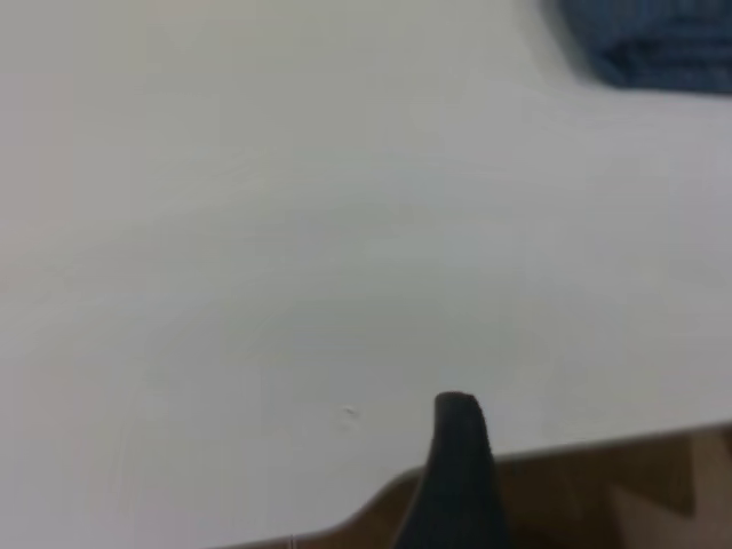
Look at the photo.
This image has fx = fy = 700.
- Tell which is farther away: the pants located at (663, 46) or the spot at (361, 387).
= pants located at (663, 46)
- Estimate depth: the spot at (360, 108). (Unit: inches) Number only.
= 18.2
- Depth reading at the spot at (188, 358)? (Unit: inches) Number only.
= 15.8
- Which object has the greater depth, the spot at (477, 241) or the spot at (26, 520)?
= spot at (477, 241)
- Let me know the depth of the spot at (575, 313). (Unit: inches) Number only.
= 16.7
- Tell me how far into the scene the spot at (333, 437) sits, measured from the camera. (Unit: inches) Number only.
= 15.4
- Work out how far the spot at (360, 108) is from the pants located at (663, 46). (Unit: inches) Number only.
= 8.2
